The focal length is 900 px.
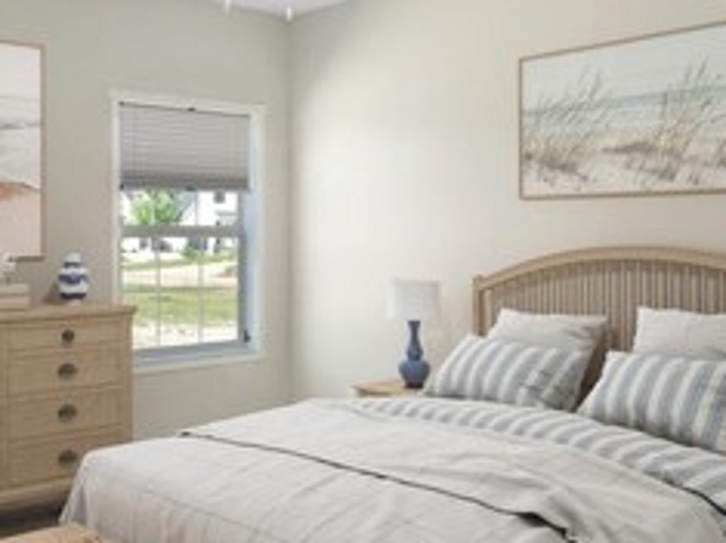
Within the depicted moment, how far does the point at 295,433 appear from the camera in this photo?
3230mm

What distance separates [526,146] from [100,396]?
2.39 m

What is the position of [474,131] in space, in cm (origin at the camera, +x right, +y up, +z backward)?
(54, 73, -472)

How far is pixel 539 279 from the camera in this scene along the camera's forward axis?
4439mm

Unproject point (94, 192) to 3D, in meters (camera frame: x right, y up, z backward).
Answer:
(-1.46, 0.42, -4.69)

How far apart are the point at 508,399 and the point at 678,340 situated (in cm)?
68

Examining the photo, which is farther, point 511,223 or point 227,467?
point 511,223

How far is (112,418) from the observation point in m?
4.28

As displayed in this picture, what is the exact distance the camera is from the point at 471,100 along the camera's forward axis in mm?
4719

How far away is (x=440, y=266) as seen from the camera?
489 cm

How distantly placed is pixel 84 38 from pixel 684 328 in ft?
10.5

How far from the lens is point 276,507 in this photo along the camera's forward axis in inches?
97.2

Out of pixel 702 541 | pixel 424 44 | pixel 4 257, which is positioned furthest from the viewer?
pixel 424 44

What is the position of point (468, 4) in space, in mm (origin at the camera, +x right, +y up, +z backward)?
(516, 1384, -4719)

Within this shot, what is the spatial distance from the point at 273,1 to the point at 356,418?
2.83 m

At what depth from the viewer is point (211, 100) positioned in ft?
17.1

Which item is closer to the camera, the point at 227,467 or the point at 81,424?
the point at 227,467

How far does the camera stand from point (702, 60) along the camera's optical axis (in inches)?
155

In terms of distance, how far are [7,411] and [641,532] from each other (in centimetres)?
272

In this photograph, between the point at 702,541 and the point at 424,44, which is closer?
the point at 702,541

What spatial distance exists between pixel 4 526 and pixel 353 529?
2.42 meters

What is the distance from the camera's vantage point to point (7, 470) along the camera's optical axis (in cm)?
389

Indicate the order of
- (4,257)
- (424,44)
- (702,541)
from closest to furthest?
(702,541)
(4,257)
(424,44)
